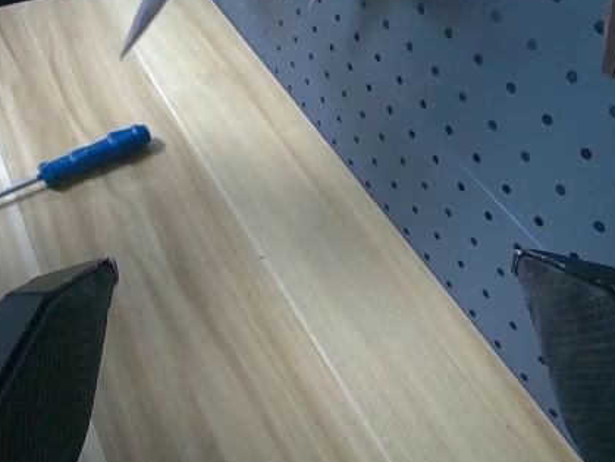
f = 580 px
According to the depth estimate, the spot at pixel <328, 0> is 378 millimeters from the camera.
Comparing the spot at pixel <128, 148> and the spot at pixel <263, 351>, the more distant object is the spot at pixel <128, 148>.
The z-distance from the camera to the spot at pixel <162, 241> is 364 millimeters.
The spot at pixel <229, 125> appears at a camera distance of 441 millimeters.
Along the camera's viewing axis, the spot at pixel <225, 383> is 312 millimeters out.
